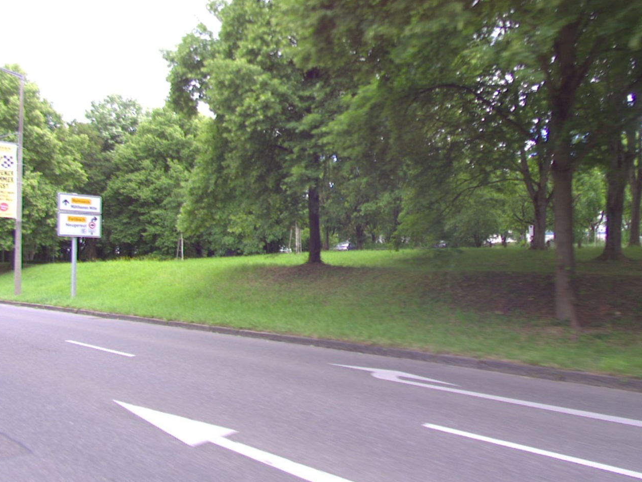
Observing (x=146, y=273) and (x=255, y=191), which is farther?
(x=146, y=273)

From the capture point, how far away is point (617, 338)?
8453 mm

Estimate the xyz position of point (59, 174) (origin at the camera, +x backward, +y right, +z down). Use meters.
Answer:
(-47.03, -23.74, -5.88)

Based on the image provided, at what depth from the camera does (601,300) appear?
1054cm

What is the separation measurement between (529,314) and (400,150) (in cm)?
455

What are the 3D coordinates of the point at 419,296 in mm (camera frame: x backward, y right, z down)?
(-13146, 2603, 1422)

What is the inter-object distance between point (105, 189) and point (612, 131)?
56307 millimetres

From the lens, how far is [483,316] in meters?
10.8

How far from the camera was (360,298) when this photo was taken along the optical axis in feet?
46.4

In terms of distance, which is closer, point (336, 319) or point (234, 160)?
point (336, 319)

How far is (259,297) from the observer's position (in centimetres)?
1678

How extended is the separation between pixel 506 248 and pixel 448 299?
1600cm

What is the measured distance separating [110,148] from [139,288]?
46370mm

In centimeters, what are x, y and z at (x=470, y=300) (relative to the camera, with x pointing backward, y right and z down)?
(-1222, 368, 142)

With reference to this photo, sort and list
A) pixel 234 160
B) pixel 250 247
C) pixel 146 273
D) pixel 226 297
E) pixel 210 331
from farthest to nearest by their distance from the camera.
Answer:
pixel 250 247 > pixel 146 273 > pixel 234 160 > pixel 226 297 > pixel 210 331

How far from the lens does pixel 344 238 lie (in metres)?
48.8

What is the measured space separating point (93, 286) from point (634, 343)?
2348 cm

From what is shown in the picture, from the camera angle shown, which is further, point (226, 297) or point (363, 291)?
point (226, 297)

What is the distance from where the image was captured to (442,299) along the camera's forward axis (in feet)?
41.4

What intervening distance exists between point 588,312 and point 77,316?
14138 millimetres

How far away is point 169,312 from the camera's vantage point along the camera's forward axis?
47.5 ft

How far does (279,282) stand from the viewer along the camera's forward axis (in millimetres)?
17985

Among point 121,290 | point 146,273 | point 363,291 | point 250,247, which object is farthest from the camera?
point 250,247
